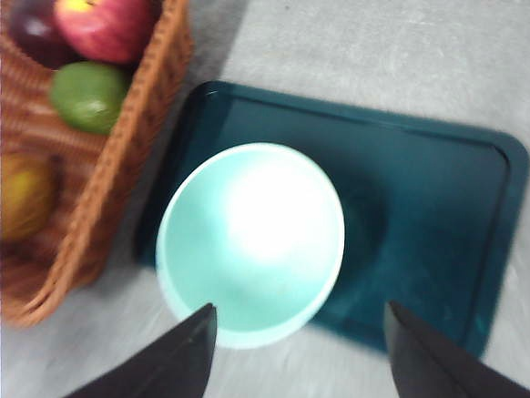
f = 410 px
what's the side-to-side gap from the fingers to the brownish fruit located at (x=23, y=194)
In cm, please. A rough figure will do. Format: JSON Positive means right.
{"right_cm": -21}
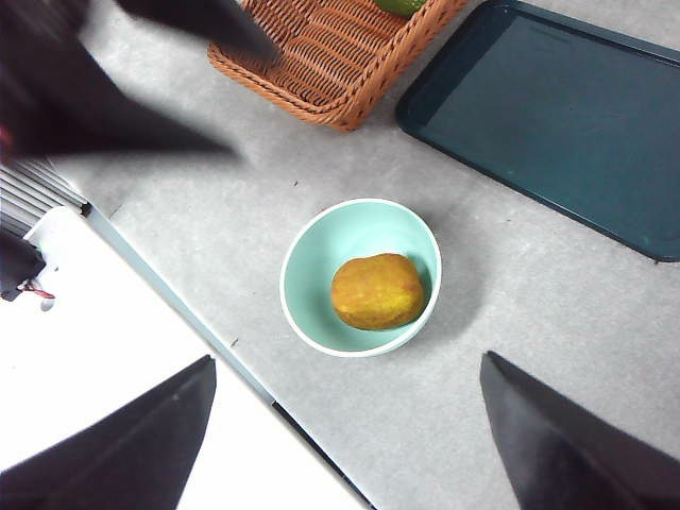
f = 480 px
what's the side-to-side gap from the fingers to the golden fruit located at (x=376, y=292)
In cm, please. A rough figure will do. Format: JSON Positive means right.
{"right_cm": 2}
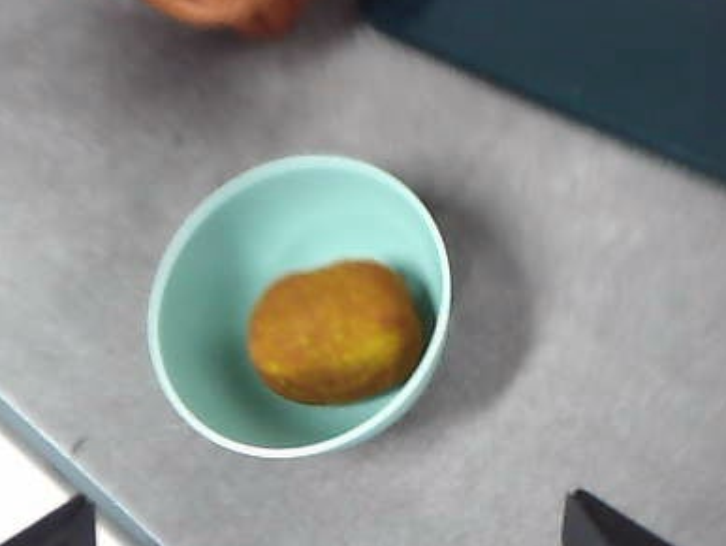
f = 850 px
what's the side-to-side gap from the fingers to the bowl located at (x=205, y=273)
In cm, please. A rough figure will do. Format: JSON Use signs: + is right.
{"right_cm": -5}
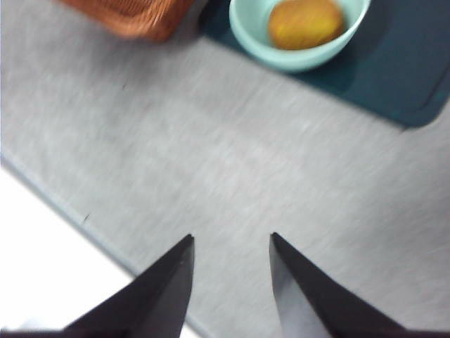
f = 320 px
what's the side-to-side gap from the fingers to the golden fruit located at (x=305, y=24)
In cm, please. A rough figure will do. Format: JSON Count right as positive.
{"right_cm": 7}
